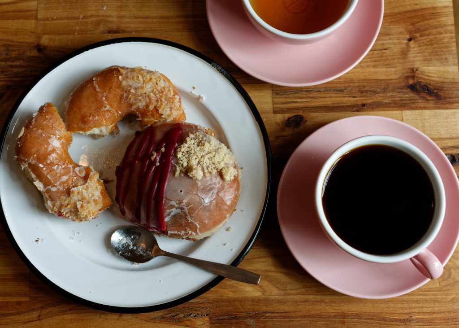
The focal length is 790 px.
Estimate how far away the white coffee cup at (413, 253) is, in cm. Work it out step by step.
Edges: (379, 134), (379, 263)
Real size parallel to the image plane: about 10.3 cm
Size in pixels = 263 - 134 = 129 px
Depth = focal length * real size / size in pixels = 790 * 10.3 / 129 = 63.1 cm
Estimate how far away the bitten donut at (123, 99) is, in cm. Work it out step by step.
Edges: (64, 112), (178, 90)
Real size parallel to the image plane: about 9.9 cm
Size in pixels = sqrt((178 - 64)^2 + (112 - 90)^2) = 116 px
Depth = focal length * real size / size in pixels = 790 * 9.9 / 116 = 67.4 cm
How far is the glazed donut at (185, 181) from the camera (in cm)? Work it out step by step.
Edges: (115, 181), (240, 181)
Real size parallel to the image plane: about 10.4 cm
Size in pixels = 240 - 115 = 125 px
Depth = focal length * real size / size in pixels = 790 * 10.4 / 125 = 65.7 cm
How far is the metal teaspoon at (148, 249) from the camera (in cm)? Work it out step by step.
Edges: (111, 235), (257, 284)
Real size parallel to the image plane: about 13.4 cm
Size in pixels = sqrt((257 - 111)^2 + (284 - 235)^2) = 154 px
Depth = focal length * real size / size in pixels = 790 * 13.4 / 154 = 68.7 cm
